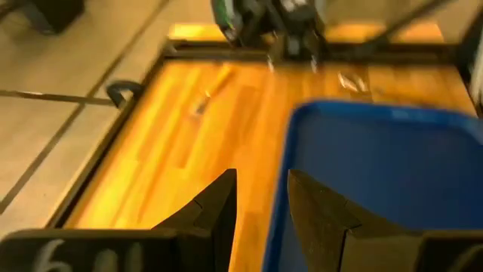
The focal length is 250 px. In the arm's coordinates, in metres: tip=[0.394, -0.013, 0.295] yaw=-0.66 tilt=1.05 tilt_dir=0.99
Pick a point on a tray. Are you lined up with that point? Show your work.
Tray: pixel (395, 155)
Going straight down, the gripper lands: below the picture
Gap right in the picture ≈ 0.226 m
Gap up in the picture ≈ 0.203 m
Picture right, in the arm's axes = (cos(yaw), sin(yaw)) = (cos(-0.66), sin(-0.66)) = (0.790, -0.613)
Picture up, in the arm's axes = (-sin(yaw), cos(yaw)) = (0.613, 0.790)
Move = gap right × picture right + gap up × picture up = 0.226 × (0.790, -0.613) + 0.203 × (0.613, 0.790) = (0.303, 0.022) m
Target = tip + move = (0.394, -0.013) + (0.303, 0.022) = (0.697, 0.009) m
Length of the move = √(0.303² + 0.022²) = 0.304 m
Lined up (within 0.02 m)? 0.304 ≥ 0.02, so no
